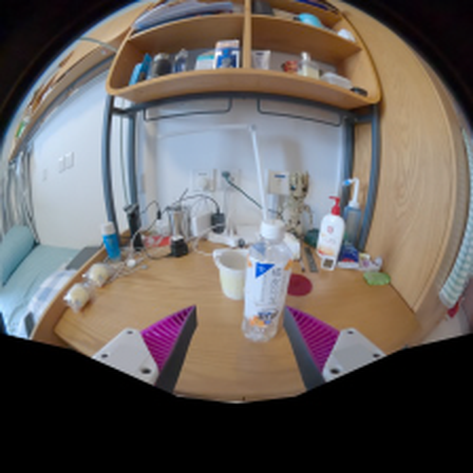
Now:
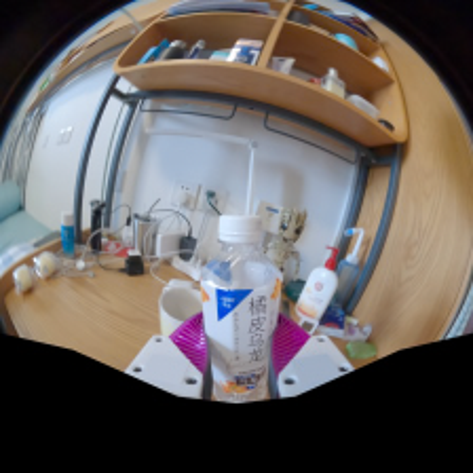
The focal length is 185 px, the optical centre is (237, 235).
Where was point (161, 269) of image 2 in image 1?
[201, 245]
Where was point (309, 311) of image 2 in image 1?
[327, 251]
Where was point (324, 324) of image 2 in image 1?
[341, 260]
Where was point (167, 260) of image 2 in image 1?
[204, 237]
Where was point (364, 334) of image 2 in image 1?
[376, 265]
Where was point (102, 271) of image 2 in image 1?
[152, 261]
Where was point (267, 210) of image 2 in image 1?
[275, 177]
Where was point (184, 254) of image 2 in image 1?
[218, 228]
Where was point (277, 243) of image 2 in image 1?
[290, 203]
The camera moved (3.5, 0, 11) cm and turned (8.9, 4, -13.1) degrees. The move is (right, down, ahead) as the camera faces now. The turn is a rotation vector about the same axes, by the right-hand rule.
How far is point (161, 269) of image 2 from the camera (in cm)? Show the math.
In image 1: (201, 245)
Lens distortion: too large to triangulate
Depth ~ 47.9 cm
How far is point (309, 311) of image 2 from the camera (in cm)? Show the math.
In image 1: (327, 251)
Lens distortion: too large to triangulate
Depth ~ 39.9 cm
